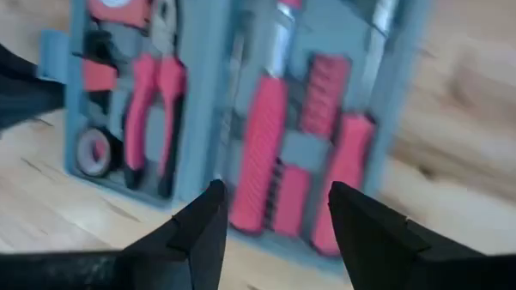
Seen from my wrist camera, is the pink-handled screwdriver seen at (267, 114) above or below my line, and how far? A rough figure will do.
About 13mm up.
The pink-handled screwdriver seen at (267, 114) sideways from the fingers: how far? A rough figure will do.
I'd say 6mm to the left.
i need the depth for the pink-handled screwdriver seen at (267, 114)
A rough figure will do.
About 188mm.
